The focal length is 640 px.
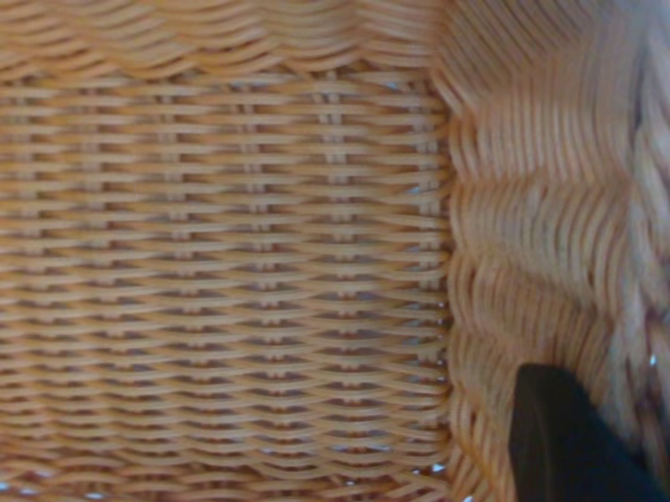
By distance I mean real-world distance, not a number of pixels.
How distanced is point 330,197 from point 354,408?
6.5 centimetres

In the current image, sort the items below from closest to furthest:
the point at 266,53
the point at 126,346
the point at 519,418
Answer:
the point at 519,418 < the point at 266,53 < the point at 126,346

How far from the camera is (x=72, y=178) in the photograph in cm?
18.9

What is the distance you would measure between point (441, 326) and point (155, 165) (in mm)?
95

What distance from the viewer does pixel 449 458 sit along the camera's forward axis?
0.189 m

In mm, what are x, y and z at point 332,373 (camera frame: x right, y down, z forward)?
(1, 35, 192)

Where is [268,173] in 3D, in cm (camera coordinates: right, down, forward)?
(-1.7, -2.4, 18.1)

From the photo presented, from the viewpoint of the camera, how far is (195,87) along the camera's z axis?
0.586ft

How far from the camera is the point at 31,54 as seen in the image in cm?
18.1

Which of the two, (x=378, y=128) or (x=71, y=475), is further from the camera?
(x=71, y=475)

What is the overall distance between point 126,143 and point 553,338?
0.423ft

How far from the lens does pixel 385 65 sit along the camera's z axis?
17.2 centimetres

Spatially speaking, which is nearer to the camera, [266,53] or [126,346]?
[266,53]

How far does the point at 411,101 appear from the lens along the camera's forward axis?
17.4cm

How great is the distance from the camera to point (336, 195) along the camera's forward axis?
0.593 ft

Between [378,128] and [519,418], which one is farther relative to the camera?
[378,128]

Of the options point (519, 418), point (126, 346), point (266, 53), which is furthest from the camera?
point (126, 346)

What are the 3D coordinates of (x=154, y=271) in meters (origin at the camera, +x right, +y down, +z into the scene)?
(-0.052, 0.004, 0.191)

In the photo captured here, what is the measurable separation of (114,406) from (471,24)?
0.499 ft

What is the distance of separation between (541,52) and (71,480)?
0.182 metres

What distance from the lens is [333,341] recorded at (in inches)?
7.47

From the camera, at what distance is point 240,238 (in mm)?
185

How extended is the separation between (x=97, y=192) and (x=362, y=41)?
0.088 m
